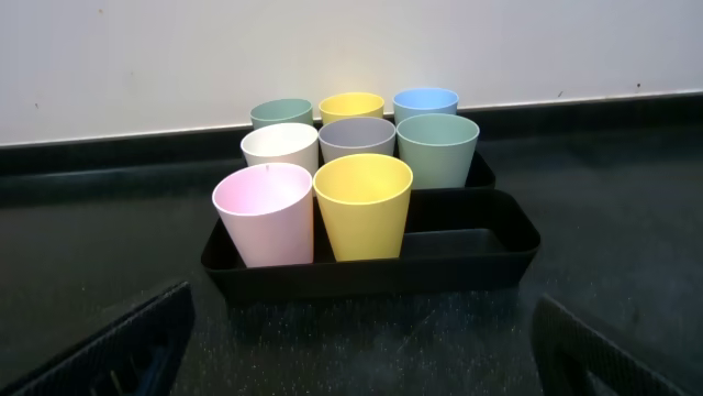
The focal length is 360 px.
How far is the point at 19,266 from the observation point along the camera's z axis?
13.91 inches

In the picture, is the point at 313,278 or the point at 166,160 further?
the point at 166,160

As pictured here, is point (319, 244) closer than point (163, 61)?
Yes

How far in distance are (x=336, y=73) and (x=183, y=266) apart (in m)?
0.307

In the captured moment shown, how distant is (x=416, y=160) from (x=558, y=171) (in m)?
0.234

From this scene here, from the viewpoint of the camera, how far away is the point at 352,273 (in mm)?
277

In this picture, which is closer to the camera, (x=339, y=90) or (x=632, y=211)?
(x=632, y=211)

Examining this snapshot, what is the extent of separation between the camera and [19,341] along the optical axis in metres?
0.281

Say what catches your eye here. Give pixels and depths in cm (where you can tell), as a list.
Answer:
- pale green cup [282, 112]
- blue cup [425, 101]
- grey cup [357, 138]: 38.6 cm
- light wall [352, 44]: 46.2 cm
- white tray cup [280, 145]
- yellow cup [364, 204]

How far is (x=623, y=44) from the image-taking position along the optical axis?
46.5 centimetres

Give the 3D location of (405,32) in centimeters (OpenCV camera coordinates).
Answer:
(7.8, -21.4, 45.5)

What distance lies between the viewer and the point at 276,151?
14.72 inches

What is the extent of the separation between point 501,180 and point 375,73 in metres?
0.216

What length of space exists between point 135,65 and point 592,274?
57.4 centimetres

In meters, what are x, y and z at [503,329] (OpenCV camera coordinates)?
(0.119, 0.097, 0.265)

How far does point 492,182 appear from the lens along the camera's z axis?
0.357 meters

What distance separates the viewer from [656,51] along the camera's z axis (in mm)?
469

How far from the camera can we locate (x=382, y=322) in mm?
276
